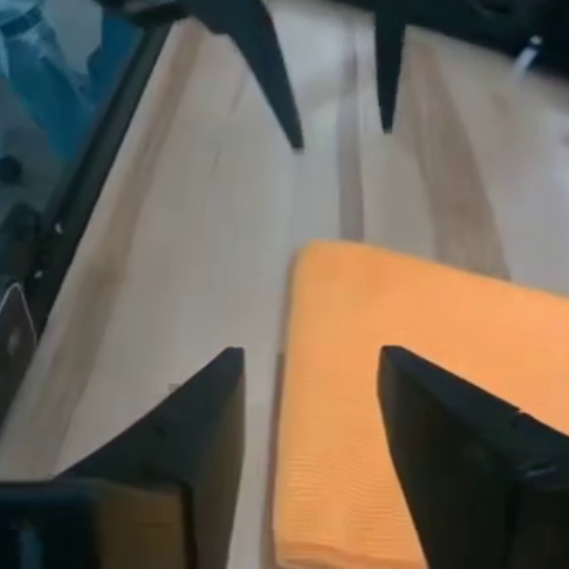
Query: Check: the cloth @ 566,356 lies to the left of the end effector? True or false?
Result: false
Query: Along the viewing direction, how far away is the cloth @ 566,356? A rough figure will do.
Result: ~289 mm
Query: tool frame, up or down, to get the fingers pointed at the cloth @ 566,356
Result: down
